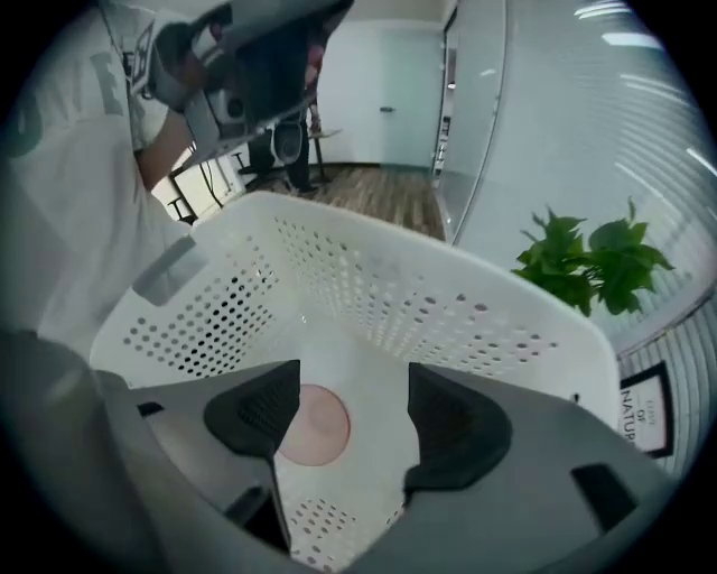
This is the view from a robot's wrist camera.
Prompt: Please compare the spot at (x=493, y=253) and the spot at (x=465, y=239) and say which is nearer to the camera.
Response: The spot at (x=493, y=253), by the look of it.

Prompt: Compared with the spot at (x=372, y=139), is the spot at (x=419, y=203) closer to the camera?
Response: yes

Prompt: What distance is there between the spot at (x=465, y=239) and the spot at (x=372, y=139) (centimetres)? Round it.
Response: 264 cm

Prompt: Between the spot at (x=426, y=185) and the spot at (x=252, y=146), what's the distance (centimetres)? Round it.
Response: Roughly 293 cm.

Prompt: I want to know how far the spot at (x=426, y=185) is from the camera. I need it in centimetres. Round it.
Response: 227 cm.

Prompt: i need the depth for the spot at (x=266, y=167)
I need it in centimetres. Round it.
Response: About 241 cm.

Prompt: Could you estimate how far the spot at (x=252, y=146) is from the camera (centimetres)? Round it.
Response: Roughly 210 cm.

